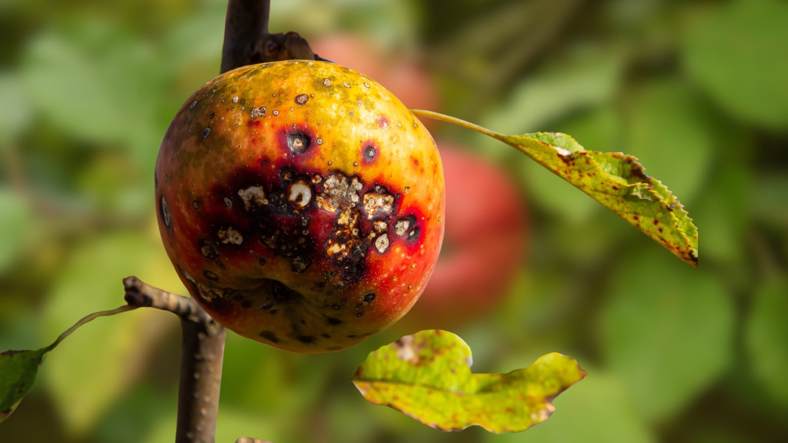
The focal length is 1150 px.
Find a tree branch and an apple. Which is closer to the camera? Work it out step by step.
Tree branch: pixel (191, 359), depth ≈ 30.2 cm
Apple: pixel (301, 203), depth ≈ 25.9 cm
Depths: 25.9 < 30.2
Closer to the camera: apple
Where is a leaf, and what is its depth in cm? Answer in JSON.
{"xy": [605, 183], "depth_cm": 27.1}
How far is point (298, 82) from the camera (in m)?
0.27
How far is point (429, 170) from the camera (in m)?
0.28
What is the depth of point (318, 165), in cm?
25.8
